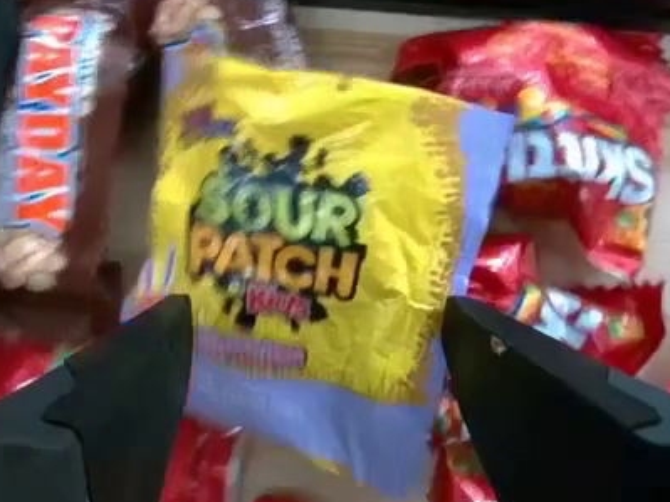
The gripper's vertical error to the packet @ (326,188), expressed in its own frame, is 0.03 metres up.
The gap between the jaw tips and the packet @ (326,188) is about 0.03 metres.
